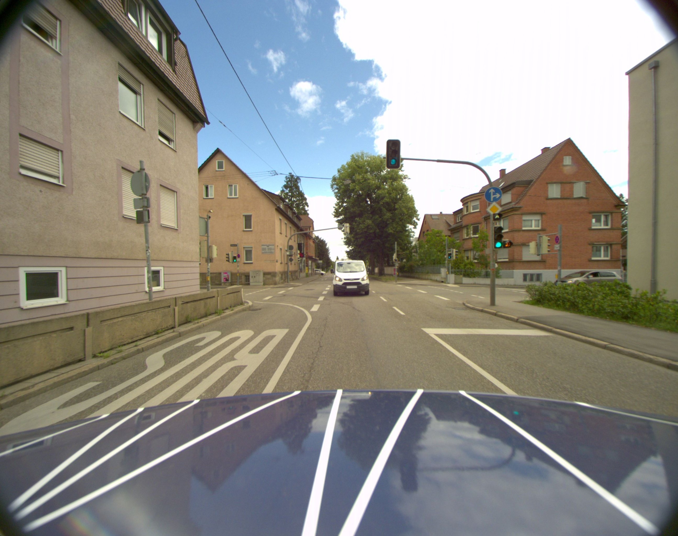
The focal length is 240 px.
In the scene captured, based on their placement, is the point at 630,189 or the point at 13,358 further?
the point at 630,189

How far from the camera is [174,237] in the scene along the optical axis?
8.67 m

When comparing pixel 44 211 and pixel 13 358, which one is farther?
pixel 44 211

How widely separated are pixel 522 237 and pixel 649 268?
546 inches

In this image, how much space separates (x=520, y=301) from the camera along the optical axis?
11269mm

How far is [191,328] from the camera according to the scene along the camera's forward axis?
22.0 feet

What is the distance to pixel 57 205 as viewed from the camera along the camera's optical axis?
16.7 ft

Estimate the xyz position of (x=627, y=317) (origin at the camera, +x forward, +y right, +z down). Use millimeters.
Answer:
(6114, 7369, 1207)

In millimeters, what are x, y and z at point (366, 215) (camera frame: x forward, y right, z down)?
(31062, 3355, -7238)

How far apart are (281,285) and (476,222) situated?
22.3m

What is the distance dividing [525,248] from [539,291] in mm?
16347

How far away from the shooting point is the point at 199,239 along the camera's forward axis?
1013 centimetres

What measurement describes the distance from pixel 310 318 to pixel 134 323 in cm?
454

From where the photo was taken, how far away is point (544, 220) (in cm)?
2190

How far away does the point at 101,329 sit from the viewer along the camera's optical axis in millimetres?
4270

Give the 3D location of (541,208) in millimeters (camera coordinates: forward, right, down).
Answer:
(21819, 18440, -5710)

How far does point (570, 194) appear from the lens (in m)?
21.9

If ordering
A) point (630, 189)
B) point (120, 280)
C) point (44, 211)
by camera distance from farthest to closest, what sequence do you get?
point (630, 189), point (120, 280), point (44, 211)

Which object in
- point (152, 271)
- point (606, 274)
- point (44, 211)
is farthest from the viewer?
point (606, 274)

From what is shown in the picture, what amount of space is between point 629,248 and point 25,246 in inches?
740

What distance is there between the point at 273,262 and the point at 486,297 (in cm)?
1697

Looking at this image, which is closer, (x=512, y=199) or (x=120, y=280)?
(x=120, y=280)

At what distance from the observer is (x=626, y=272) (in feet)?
32.4
